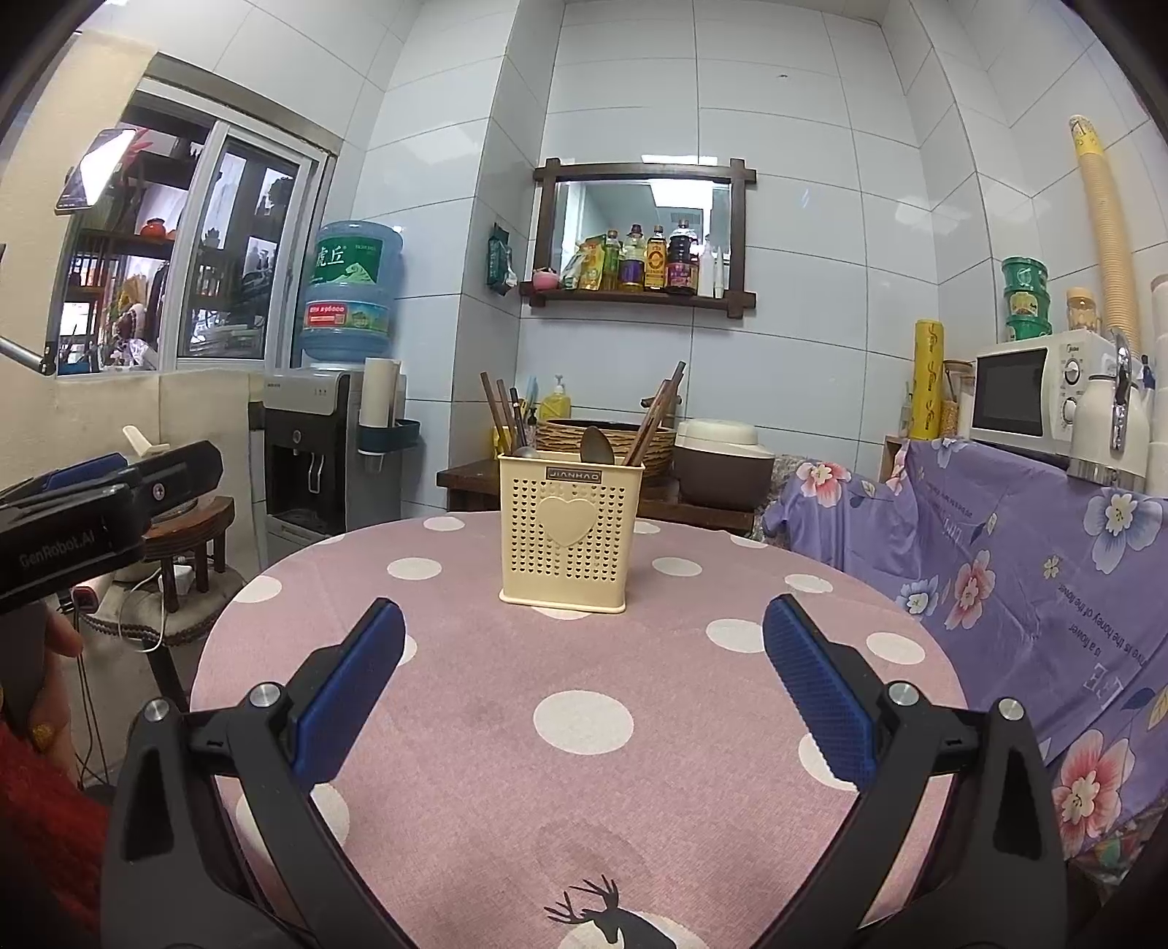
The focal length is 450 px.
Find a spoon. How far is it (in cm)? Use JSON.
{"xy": [596, 446], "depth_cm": 47.2}
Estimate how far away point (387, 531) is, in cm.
63.3
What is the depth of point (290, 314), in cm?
108.1
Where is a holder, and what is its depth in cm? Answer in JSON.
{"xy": [565, 530], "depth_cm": 43.4}
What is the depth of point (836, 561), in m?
0.818
